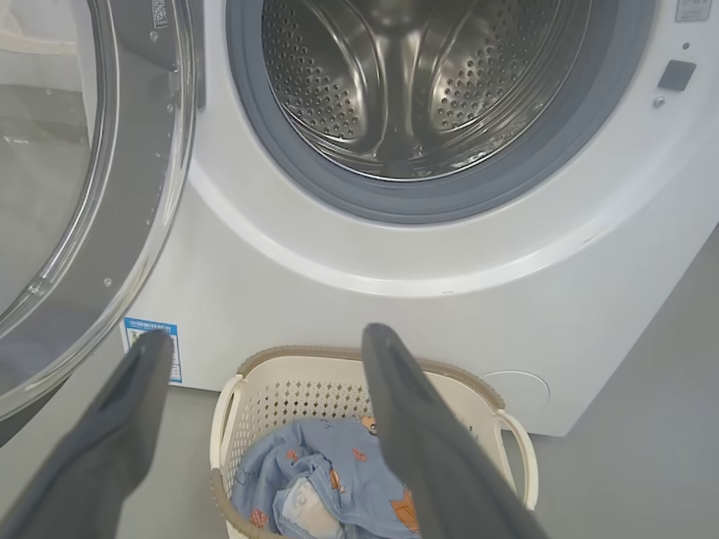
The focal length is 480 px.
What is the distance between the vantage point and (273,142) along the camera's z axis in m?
0.425

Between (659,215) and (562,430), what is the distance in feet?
1.024

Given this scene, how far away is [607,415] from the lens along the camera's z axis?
730 mm

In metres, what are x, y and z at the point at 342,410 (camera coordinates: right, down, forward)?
(-0.023, 0.169, 0.591)

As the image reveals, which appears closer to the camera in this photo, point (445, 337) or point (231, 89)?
point (231, 89)

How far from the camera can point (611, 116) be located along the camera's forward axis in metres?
0.430

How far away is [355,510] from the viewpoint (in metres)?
0.451

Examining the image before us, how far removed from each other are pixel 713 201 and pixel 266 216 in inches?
15.39

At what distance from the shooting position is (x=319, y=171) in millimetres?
457

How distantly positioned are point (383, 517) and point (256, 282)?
253 millimetres

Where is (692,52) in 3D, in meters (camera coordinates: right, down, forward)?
(0.249, -0.164, 0.397)

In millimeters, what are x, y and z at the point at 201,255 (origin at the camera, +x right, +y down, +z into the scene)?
(-162, -14, 481)

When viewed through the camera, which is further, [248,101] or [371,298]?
[371,298]

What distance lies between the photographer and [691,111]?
16.66 inches

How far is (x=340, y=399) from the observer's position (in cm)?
58.2

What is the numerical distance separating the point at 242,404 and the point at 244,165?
0.810 feet

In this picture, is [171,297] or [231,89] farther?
[171,297]

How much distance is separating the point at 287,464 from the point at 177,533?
14.0 centimetres

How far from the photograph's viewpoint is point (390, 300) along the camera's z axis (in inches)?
20.54

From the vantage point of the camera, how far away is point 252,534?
0.378 meters

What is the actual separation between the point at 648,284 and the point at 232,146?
16.39 inches
